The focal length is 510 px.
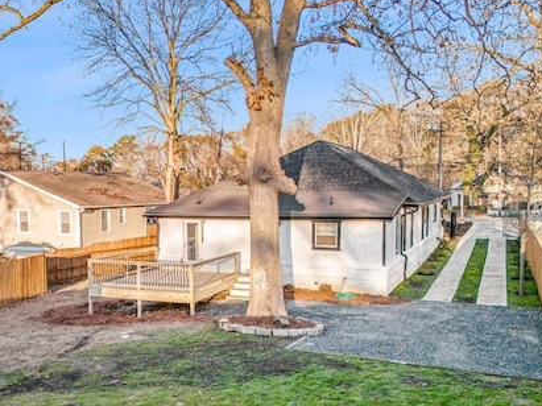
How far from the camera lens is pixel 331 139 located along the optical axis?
5509 centimetres

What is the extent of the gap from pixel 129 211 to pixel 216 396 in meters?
24.4

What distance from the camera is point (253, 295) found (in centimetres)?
1139

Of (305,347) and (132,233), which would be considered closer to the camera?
(305,347)

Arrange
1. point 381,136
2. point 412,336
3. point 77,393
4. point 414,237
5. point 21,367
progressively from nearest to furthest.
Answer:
point 77,393 → point 21,367 → point 412,336 → point 414,237 → point 381,136

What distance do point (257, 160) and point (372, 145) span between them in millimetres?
41268

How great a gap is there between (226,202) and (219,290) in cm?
479

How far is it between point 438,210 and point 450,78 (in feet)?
60.3

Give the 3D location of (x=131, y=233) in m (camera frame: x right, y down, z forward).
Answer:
(-8.34, 1.85, 29.71)

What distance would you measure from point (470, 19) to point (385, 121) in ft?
124

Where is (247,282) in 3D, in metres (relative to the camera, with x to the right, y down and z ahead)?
(-0.74, 2.46, 15.62)

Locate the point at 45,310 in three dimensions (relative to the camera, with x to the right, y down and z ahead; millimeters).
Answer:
(-6562, 3126, 14098)

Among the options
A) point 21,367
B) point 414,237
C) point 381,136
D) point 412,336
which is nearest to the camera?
point 21,367

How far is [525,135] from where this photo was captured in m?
23.4

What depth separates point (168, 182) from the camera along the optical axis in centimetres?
2757

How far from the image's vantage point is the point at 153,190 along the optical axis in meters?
35.3

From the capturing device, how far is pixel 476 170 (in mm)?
57386

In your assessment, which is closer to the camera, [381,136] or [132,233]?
[132,233]

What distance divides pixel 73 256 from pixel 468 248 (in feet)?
64.0

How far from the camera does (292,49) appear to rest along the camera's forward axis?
11.3 m

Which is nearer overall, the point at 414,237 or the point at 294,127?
the point at 414,237

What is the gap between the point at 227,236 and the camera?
17266 millimetres

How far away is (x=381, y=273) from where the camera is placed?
15.5m
